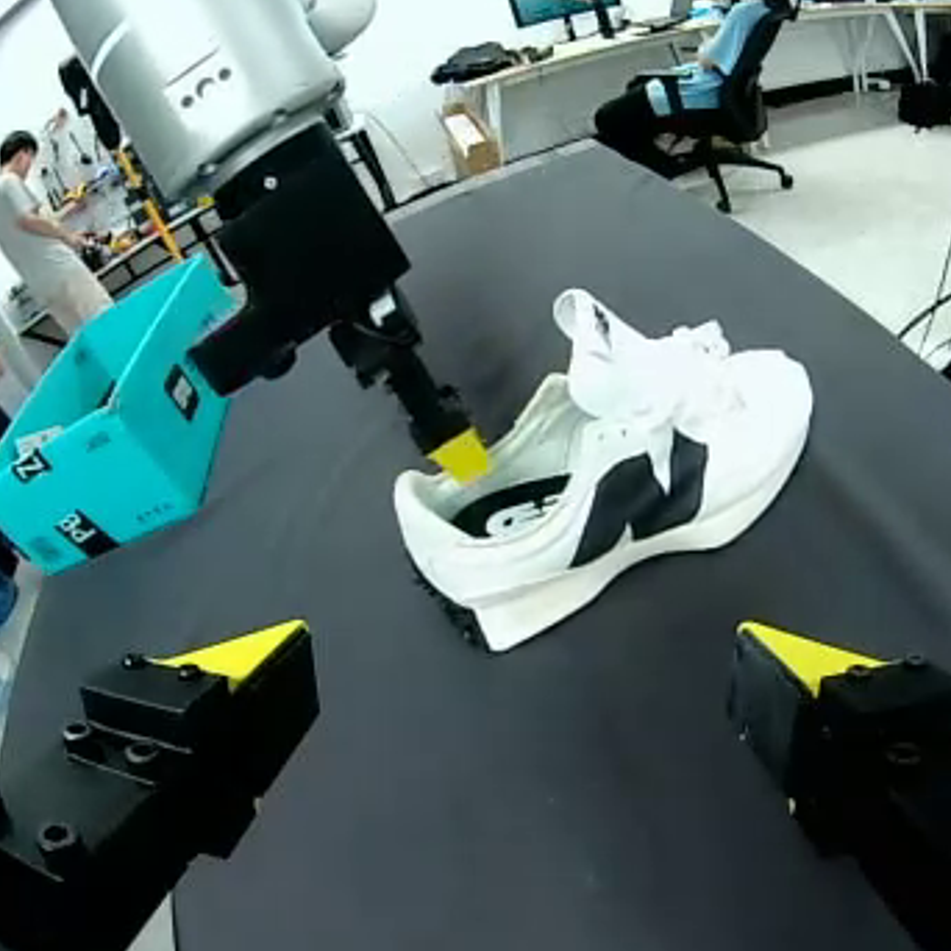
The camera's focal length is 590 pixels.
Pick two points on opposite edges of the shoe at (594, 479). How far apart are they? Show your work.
Real span ≈ 24.5 cm
Opposite edges: (463, 628), (722, 337)
Apparent span = √((722 - 463)² + (628 - 337)²) = 390 px
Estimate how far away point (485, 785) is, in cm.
28.1
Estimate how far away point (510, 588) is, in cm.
31.9
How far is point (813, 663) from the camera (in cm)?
8.6
